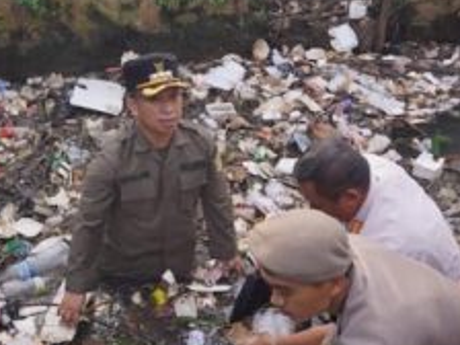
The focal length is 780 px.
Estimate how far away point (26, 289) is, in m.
4.63
